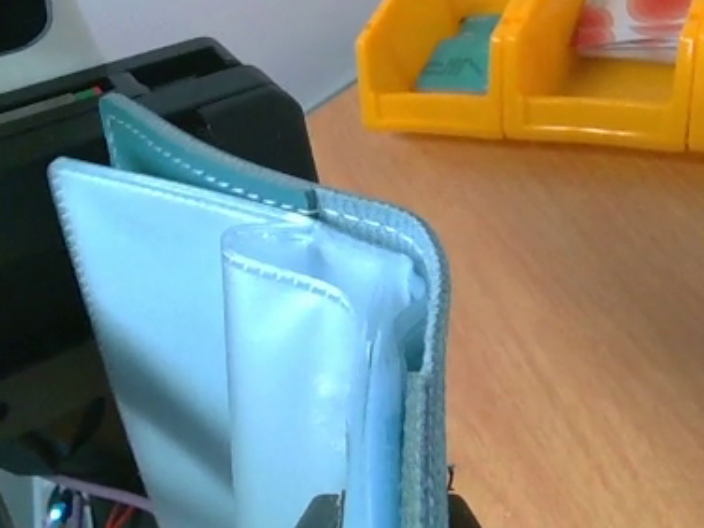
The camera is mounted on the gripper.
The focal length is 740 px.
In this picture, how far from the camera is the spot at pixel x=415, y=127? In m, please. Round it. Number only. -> 0.55
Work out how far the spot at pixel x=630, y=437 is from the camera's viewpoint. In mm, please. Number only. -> 373
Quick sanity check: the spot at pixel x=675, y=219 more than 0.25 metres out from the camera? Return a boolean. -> true
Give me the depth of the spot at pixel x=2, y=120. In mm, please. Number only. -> 134
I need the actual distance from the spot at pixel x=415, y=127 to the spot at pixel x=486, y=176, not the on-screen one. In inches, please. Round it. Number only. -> 3
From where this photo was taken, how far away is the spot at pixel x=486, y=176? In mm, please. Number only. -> 520
